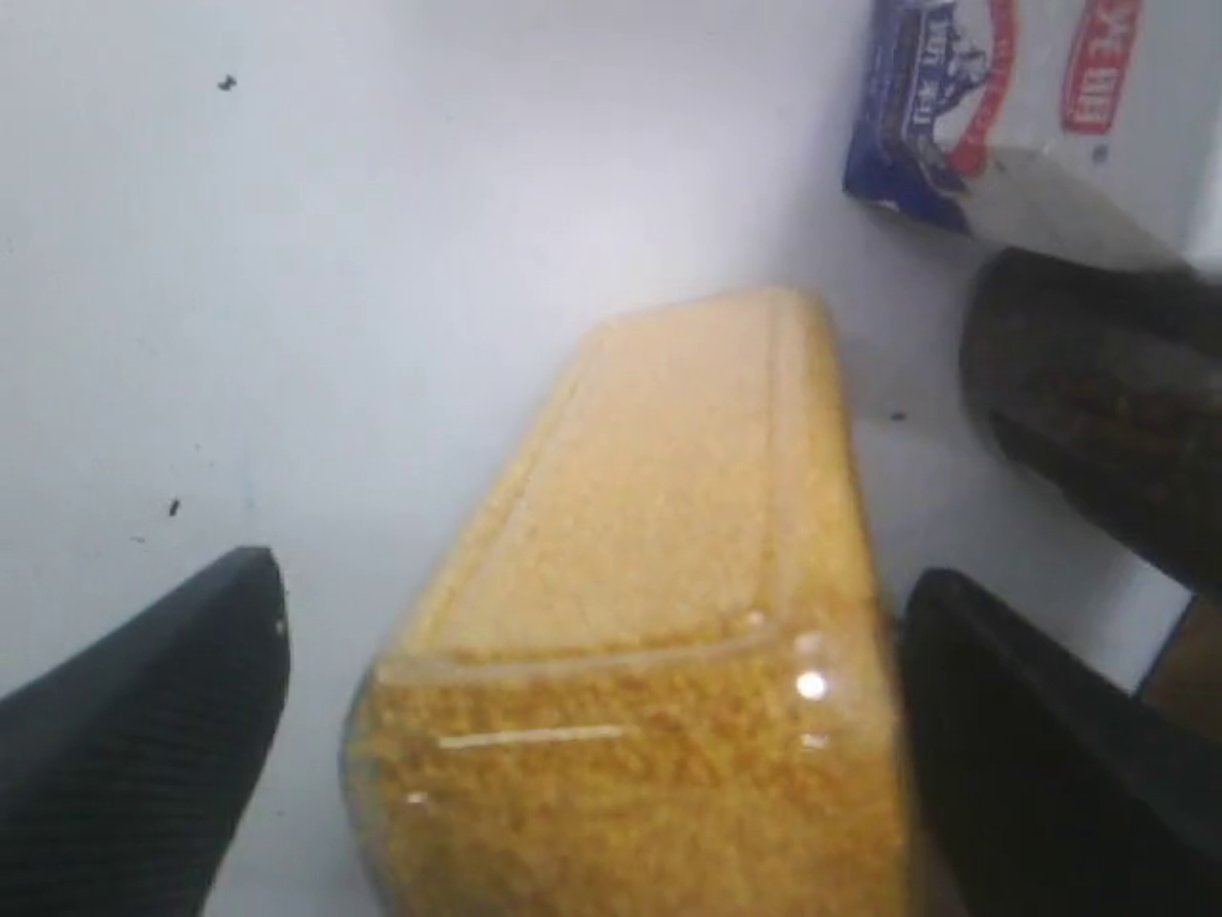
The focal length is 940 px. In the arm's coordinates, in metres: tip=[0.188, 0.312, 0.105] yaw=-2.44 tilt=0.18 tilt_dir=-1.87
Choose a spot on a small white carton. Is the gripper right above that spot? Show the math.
Small white carton: pixel (993, 96)
Where the gripper would land: (532, 438)
Error right in the picture ≈ 0.064 m
Error up in the picture ≈ 0.073 m
Picture right, in the arm's axes = (cos(yaw), sin(yaw)) = (cos(-2.44), sin(-2.44)) = (-0.764, -0.645)
Picture up, in the arm's axes = (-sin(yaw), cos(yaw)) = (0.645, -0.764)
Move = error right * picture right + error up * picture up = 0.064 * (-0.764, -0.645) + 0.073 * (0.645, -0.764) = (-0.002, -0.097) m
New position = tip + move = (0.188, 0.312) + (-0.002, -0.097) = (0.186, 0.215) m
Length of the move = sqrt((-0.002)^2 + (-0.097)^2) = 0.097 m
Lined up (within 0.02 m)? 0.097 >= 0.02, so no
